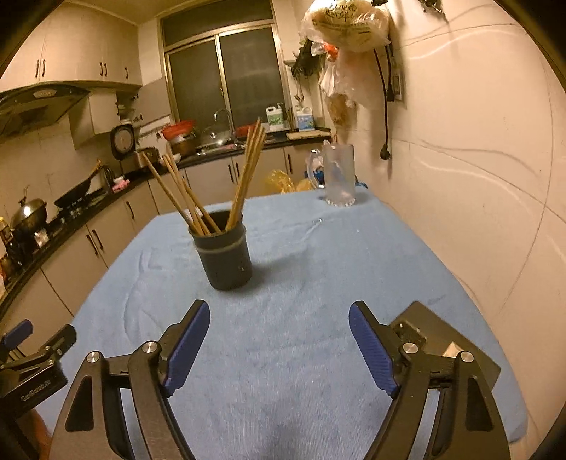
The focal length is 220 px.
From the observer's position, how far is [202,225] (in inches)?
12.19

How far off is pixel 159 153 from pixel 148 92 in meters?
0.690

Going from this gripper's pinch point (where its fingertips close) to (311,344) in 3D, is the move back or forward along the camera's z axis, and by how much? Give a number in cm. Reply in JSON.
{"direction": "forward", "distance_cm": 9.8}

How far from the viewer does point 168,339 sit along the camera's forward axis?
2.96 inches

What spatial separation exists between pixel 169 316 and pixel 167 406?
10.86 inches

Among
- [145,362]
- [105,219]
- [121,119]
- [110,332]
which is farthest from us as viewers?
[121,119]

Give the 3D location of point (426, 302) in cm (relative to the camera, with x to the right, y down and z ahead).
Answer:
(20.2, 7.9, 23.9)

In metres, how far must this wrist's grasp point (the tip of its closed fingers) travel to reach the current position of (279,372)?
0.123

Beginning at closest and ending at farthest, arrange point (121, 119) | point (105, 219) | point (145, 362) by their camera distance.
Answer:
1. point (145, 362)
2. point (105, 219)
3. point (121, 119)

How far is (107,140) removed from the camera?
4.411ft

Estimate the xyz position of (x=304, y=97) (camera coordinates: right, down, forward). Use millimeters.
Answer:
(227, -1278, 1564)

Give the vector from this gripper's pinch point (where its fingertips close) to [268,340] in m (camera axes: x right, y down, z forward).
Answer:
(-0.012, 0.077, 0.110)

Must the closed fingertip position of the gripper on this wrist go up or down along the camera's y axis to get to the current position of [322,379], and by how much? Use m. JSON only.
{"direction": "down", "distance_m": 0.101}

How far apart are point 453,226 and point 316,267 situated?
1.193ft

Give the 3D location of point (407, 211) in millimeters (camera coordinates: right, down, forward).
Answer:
(415, -107, 603)

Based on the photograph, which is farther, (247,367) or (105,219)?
(105,219)

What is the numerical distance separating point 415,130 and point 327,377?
0.616 meters

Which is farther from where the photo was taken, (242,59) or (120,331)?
(242,59)

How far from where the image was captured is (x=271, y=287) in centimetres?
31.9

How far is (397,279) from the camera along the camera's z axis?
288 mm

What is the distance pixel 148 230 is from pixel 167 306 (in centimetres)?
37.9

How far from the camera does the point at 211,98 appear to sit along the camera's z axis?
167.0 centimetres

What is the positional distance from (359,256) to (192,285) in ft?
0.941

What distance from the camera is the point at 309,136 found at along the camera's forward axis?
133.1 centimetres

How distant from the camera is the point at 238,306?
293 millimetres

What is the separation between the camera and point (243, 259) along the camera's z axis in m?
0.318
